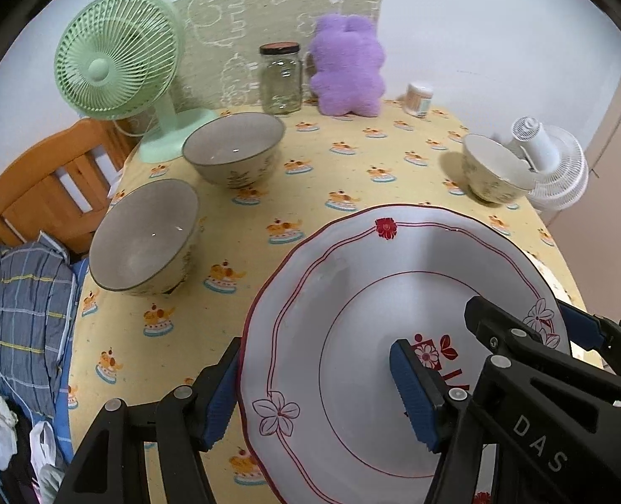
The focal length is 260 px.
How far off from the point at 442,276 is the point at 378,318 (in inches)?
1.83

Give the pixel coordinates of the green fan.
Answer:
[99,69]

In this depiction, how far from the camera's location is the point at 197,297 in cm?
23.5

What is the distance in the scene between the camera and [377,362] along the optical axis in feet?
0.39

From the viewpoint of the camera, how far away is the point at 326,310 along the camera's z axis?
0.12m

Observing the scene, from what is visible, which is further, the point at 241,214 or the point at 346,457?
the point at 241,214

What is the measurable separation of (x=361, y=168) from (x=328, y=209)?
0.10 m

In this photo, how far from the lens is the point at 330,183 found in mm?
327

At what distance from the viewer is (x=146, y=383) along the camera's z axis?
183 mm

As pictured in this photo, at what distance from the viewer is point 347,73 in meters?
0.37

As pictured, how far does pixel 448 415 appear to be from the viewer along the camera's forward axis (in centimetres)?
6.0

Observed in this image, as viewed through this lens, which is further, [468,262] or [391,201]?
[391,201]

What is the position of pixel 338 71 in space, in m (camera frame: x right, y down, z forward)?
(0.045, -0.324, 0.376)

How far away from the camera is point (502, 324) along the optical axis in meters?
0.09

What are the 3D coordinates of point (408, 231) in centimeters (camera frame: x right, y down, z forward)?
(5.3, -1.2, 13.4)

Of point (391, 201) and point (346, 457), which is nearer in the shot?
point (346, 457)

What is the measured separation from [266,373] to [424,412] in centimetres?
6.2

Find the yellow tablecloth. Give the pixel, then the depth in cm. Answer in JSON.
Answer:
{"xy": [318, 169], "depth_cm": 34.2}

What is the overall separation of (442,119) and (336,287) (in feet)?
1.83
